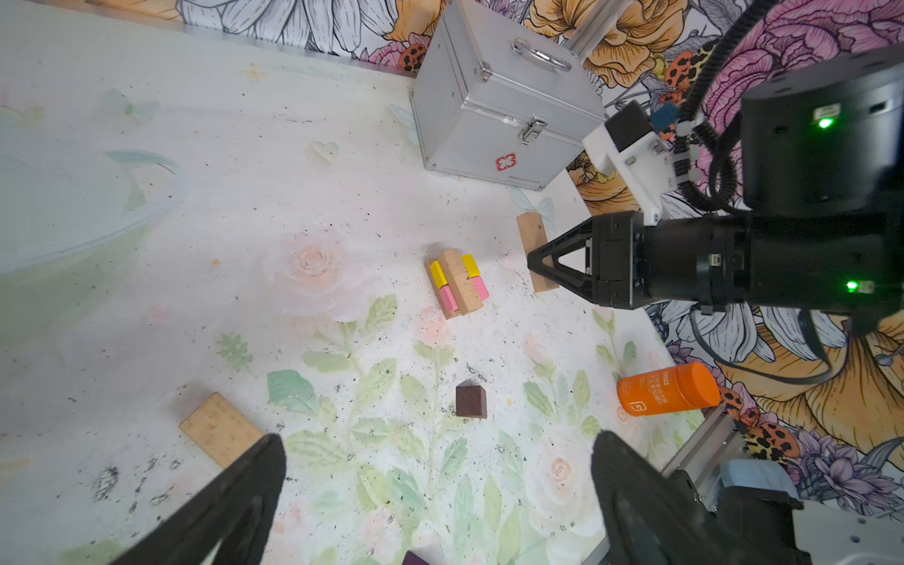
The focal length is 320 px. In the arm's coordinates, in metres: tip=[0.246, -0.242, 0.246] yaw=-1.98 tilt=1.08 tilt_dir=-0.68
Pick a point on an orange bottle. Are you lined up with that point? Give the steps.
Orange bottle: at (676, 389)
Where the gripper would land if lowered vertically: (316, 473)
Offset right in the image ≈ 0.415 m
Offset up in the image ≈ 0.083 m
Image right, in the arm's axes = (cos(yaw), sin(yaw)) = (cos(-1.98), sin(-1.98)) = (-0.398, -0.917)
Image up, in the arm's axes = (-sin(yaw), cos(yaw)) = (0.917, -0.398)
Move = offset right · image right + offset up · image up = 0.415 · (-0.398, -0.917) + 0.083 · (0.917, -0.398) = (-0.089, -0.414) m
Goal = tip + move = (0.246, -0.242) + (-0.089, -0.414) = (0.157, -0.656) m
Distance to move = √((-0.089)² + (-0.414)²) = 0.423 m
Lined up (within 0.02 m)? 0.423 ≥ 0.02, so no
